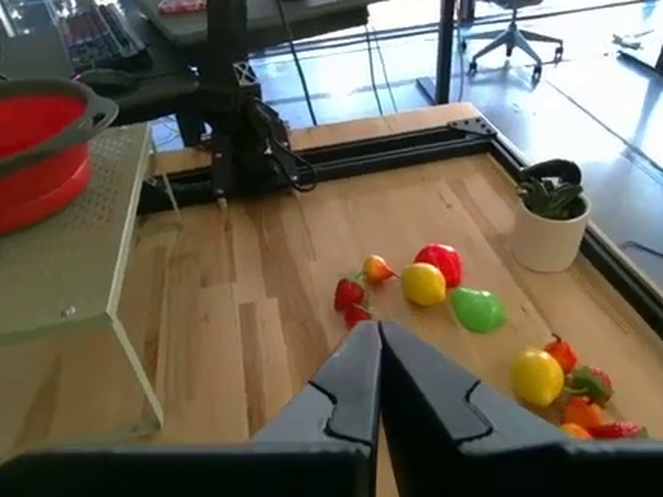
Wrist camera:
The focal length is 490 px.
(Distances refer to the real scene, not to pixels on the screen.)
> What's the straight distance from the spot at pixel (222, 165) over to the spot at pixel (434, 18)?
332.7 cm
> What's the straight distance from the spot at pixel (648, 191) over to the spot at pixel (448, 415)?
238.4 cm
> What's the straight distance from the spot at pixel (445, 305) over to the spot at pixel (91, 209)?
36.7 cm
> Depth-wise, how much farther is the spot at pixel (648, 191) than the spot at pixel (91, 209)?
157.8 cm
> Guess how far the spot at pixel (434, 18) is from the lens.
355.0 cm
